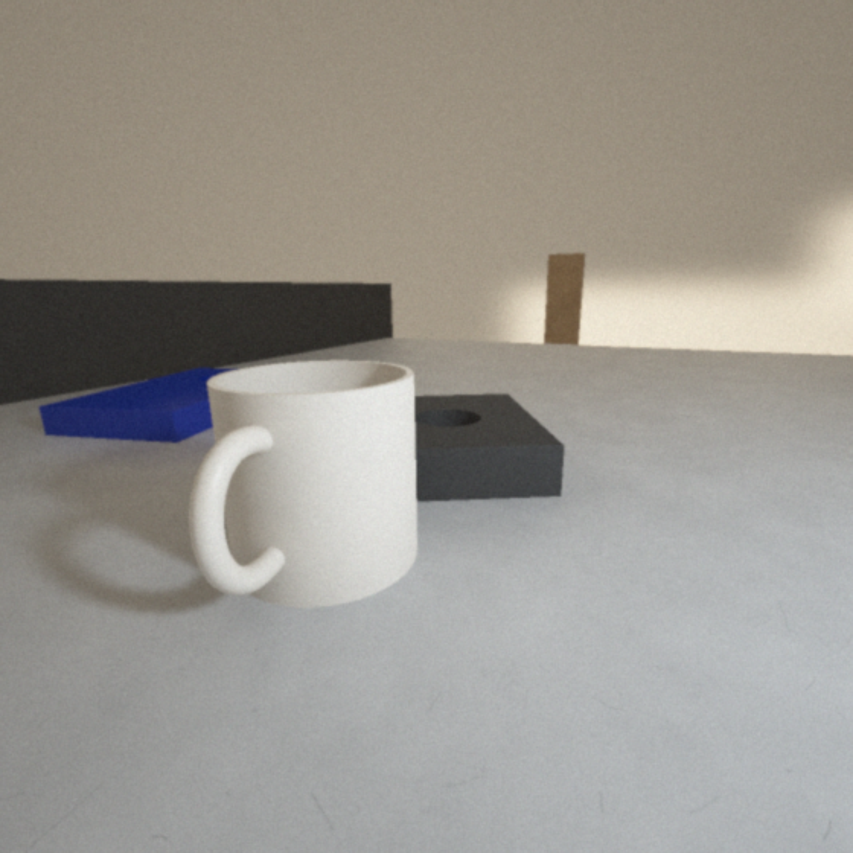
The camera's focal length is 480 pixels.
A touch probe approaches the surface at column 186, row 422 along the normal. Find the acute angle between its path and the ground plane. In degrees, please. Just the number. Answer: 0
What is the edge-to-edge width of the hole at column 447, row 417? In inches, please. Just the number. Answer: 1.9
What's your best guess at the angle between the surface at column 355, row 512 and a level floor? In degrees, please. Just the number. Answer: 90
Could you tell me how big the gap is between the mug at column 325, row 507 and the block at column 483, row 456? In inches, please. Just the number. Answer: 0.6
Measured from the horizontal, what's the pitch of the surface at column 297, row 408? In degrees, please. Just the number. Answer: 90
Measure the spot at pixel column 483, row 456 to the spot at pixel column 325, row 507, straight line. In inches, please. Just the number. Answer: 4.9
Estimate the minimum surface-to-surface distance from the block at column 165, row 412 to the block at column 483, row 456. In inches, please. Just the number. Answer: 6.5
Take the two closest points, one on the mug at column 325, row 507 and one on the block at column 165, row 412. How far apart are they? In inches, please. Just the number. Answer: 7.8
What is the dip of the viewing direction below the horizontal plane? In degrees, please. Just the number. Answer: 16
